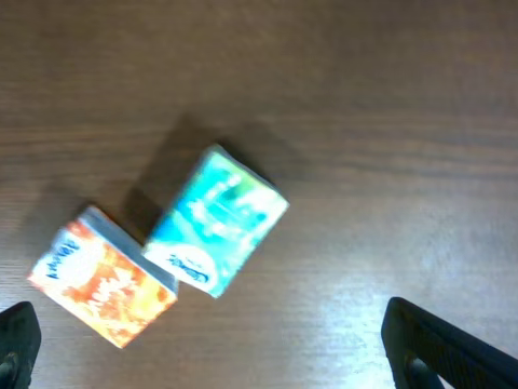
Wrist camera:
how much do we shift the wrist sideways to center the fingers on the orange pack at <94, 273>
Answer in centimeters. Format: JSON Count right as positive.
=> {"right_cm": -6.7}
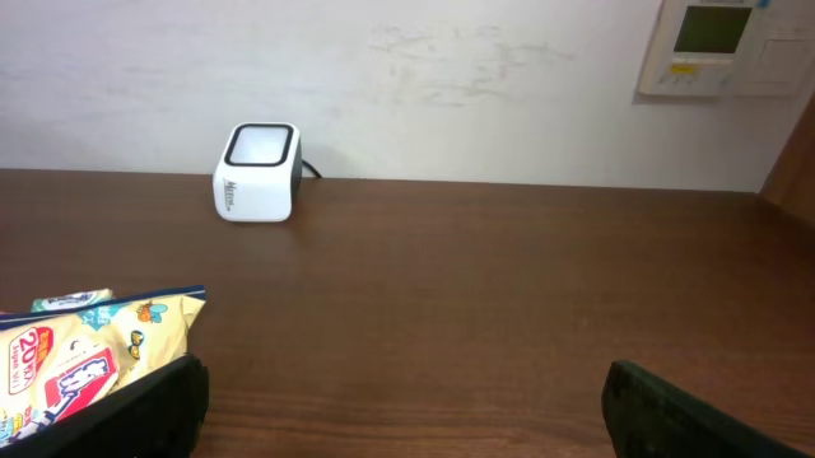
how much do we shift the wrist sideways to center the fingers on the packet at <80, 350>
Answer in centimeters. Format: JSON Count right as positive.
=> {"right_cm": -19.7}
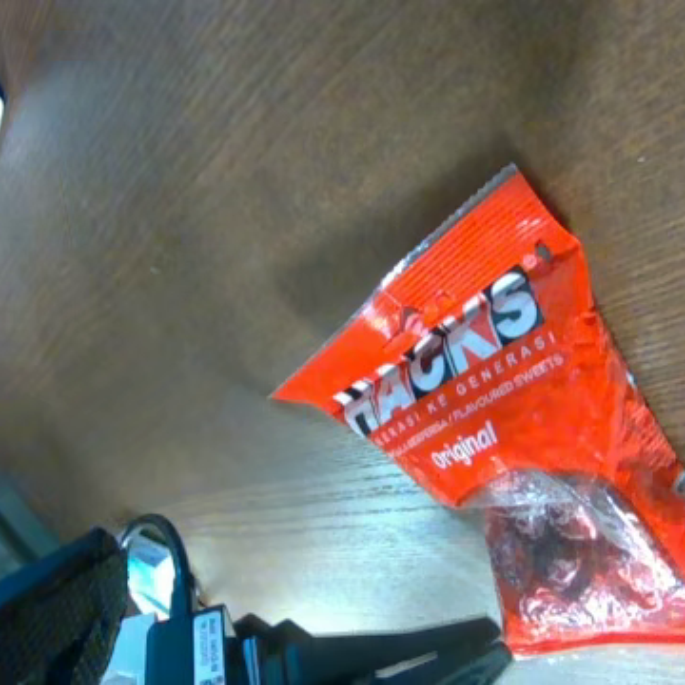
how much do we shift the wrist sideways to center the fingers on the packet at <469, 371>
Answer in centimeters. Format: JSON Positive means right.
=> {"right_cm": 1.6}
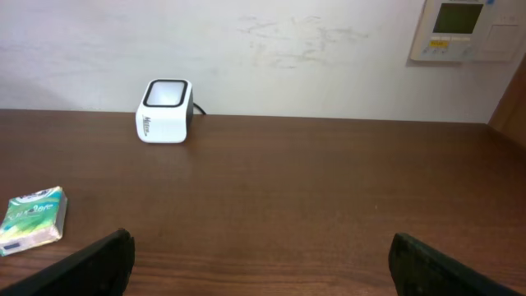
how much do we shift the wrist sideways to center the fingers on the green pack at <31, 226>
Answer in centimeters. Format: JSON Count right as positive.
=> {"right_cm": -24.5}
